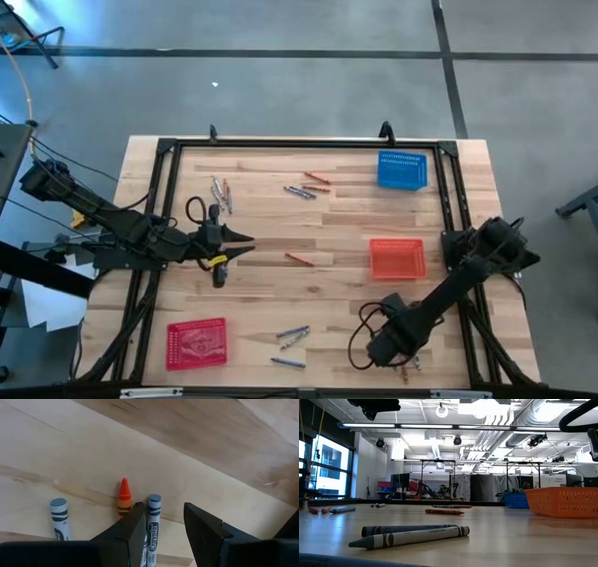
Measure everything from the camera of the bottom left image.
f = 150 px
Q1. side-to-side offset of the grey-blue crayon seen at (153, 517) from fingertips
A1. 0.010m left

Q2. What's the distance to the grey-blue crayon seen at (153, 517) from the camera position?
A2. 0.109m

